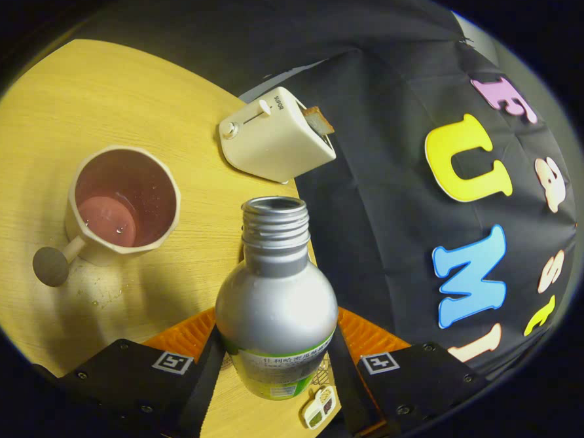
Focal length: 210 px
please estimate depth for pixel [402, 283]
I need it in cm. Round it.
55 cm

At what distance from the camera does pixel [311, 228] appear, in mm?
684 mm

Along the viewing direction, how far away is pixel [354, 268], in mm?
620 mm

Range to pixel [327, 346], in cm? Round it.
10 cm

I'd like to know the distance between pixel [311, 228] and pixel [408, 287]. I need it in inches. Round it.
15 in

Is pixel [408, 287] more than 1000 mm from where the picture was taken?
no

